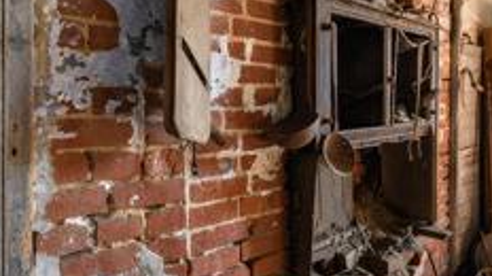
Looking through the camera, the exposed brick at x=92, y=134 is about 1.22m away.
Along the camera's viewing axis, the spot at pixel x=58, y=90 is 1.16m out.
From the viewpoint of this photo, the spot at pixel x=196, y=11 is 1.33m away.
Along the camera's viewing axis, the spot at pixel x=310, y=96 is 1.69m out.
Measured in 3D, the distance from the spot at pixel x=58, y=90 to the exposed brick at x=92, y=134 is 0.12m.
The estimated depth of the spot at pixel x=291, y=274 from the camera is 1.75m.
